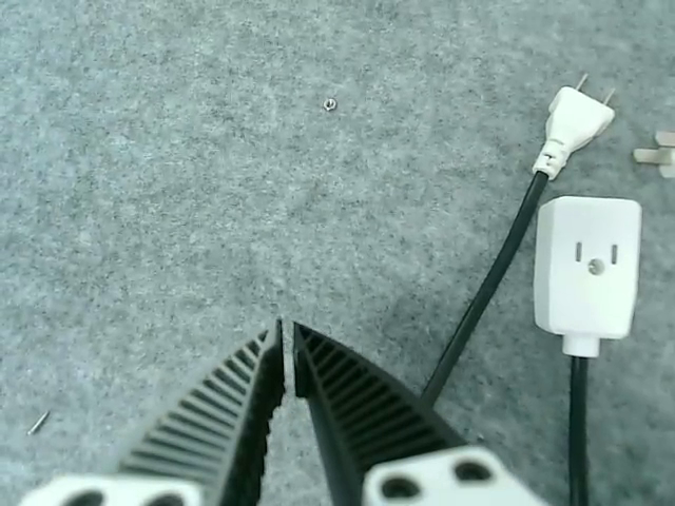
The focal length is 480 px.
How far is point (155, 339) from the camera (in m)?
0.19
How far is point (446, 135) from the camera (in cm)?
20.4
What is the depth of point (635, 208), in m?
0.17
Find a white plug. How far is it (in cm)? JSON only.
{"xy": [586, 260], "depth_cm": 16.6}
